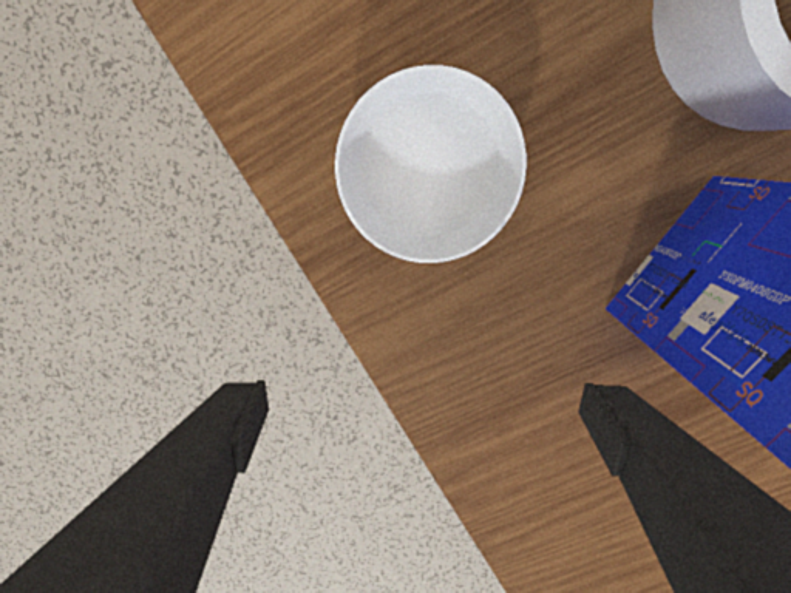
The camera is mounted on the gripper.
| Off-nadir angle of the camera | 18 degrees |
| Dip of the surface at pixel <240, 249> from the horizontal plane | 0 degrees |
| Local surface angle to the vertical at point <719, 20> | 0 degrees |
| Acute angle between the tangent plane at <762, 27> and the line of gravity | 90 degrees |
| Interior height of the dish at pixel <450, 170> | 19 mm |
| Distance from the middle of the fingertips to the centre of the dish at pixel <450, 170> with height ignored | 48 mm |
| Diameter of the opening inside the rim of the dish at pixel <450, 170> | 66 mm |
